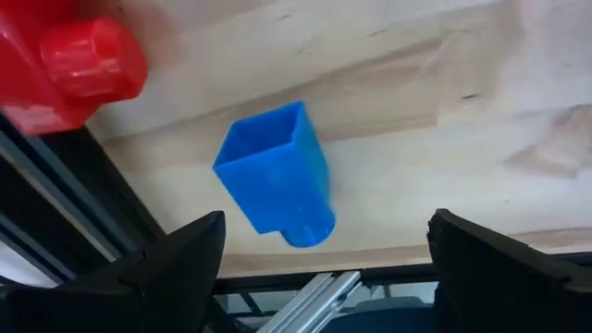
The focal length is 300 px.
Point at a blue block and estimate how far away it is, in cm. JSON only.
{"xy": [276, 173], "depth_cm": 10.5}
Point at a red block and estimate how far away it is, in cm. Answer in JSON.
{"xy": [68, 68], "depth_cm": 9.1}
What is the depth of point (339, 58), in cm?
10.9
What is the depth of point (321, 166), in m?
0.128
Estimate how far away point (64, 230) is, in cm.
16.5
